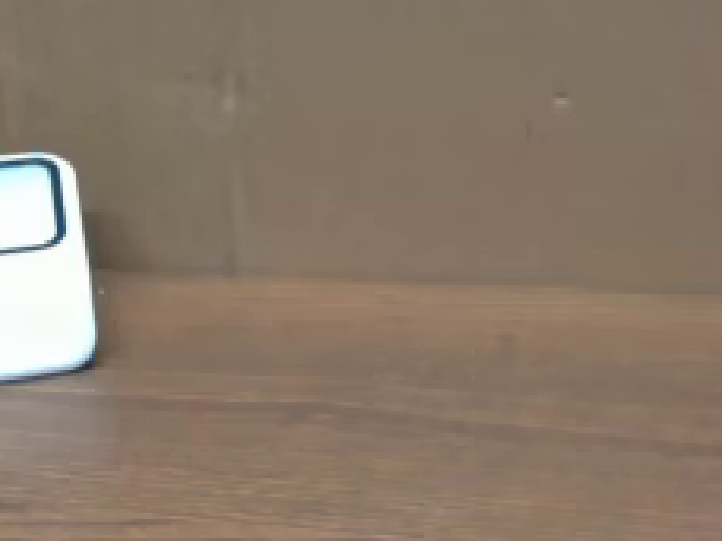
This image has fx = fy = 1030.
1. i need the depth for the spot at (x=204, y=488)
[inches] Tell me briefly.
The range from the camera to the spot at (x=204, y=488) is 17.3in.
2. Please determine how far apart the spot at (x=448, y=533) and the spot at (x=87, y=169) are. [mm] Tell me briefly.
The estimated distance from the spot at (x=87, y=169) to the spot at (x=448, y=533) is 358mm.
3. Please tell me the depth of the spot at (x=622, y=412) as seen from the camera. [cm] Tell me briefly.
Looking through the camera, the spot at (x=622, y=412) is about 49.8cm away.
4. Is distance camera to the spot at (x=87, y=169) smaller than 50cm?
no
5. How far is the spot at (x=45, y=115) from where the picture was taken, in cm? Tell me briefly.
Looking through the camera, the spot at (x=45, y=115) is about 63.6cm away.
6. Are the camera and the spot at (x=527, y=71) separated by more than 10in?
yes
